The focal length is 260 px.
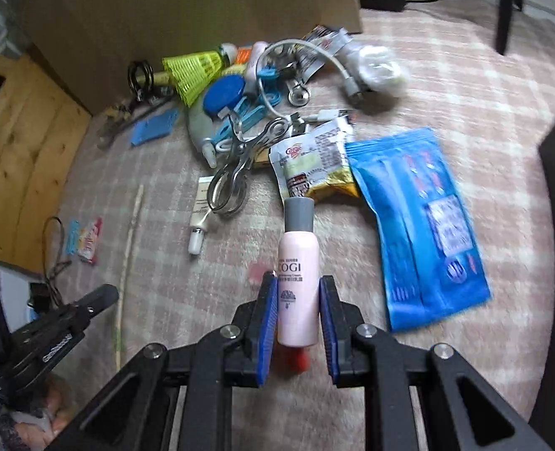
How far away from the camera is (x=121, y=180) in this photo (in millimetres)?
281

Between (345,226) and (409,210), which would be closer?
(409,210)

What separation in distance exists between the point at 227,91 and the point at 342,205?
0.158 meters

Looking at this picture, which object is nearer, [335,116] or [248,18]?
[335,116]

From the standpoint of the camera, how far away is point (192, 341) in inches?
7.23

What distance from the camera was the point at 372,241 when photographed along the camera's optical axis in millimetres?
150

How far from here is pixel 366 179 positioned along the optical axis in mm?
150

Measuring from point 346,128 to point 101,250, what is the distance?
0.301 m

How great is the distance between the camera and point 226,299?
0.592 ft

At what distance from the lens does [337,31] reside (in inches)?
6.64

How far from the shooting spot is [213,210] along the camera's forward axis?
18.4 cm

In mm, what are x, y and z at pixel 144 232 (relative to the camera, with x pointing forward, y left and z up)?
(236, 135, -8)

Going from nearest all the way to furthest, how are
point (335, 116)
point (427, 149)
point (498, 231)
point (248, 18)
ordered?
1. point (498, 231)
2. point (427, 149)
3. point (335, 116)
4. point (248, 18)

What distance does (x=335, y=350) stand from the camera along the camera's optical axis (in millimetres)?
73

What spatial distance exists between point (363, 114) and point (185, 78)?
0.166 m

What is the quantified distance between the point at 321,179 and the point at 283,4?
0.622ft

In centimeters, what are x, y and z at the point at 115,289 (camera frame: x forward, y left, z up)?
(21.7, 16.4, -6.5)

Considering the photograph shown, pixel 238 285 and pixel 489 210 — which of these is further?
pixel 238 285

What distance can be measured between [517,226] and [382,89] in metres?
0.132

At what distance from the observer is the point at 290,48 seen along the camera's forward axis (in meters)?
0.191

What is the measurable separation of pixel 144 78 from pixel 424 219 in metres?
0.375

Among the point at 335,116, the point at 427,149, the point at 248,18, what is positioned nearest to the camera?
the point at 427,149

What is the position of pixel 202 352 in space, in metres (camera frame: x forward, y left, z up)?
(0.070, 0.023, -0.038)
